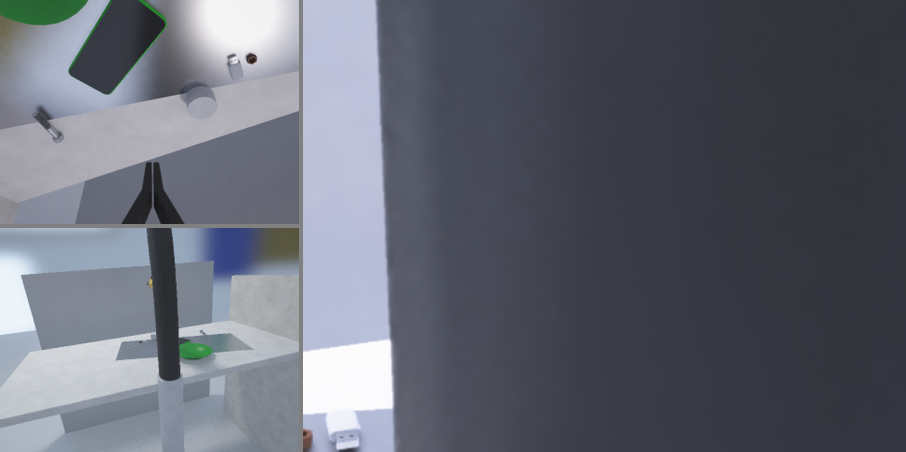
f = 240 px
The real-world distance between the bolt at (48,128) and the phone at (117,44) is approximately 21.7 cm.
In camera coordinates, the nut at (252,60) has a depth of 34.5 cm.
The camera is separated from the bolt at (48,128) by 43.4 cm.
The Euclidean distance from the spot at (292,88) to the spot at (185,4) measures 22.8 cm.
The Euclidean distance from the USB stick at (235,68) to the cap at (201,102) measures 7.1 cm.
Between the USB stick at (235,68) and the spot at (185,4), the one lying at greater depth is the USB stick at (235,68).
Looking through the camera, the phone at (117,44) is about 32.4 cm away.
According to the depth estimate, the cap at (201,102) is 36.9 cm from the camera.
